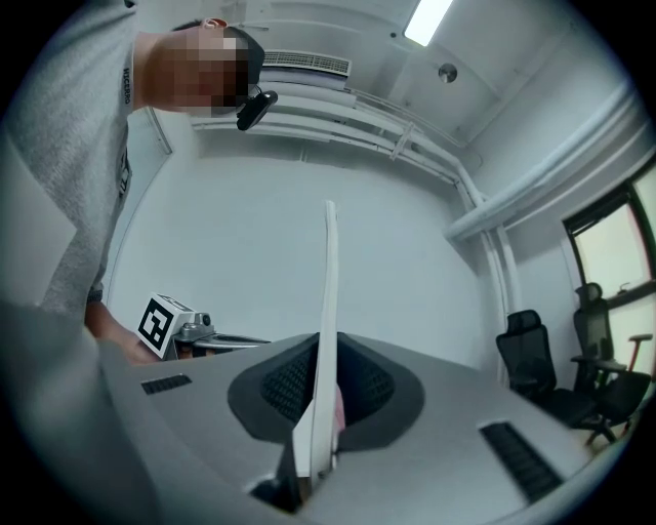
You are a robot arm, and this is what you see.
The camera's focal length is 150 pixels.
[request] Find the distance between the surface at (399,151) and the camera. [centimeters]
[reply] 122.7 cm.
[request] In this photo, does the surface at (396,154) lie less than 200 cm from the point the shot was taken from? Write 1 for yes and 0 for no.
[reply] 1
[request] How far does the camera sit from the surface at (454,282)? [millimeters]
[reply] 1213 mm.
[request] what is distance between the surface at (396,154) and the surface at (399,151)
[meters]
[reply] 0.042 m.
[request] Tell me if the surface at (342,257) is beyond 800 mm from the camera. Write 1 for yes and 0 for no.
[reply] 1
